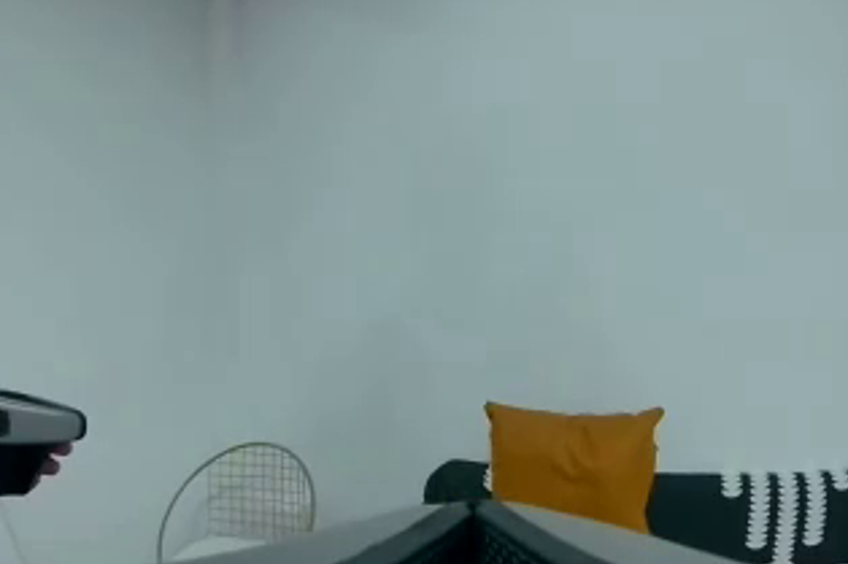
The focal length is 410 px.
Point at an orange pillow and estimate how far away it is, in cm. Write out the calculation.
Pixel: (571, 457)
Endpoints: (489, 448), (655, 471)
Apparent size = √((655 - 489)² + (471 - 448)²) = 168 px
True size ≈ 42.0 cm
Depth = focal length × true size / apparent size = 410 × 42.0 / 168 = 102.5 cm
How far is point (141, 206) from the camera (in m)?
1.255
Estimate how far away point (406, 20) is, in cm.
119.6
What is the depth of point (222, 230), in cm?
153.8
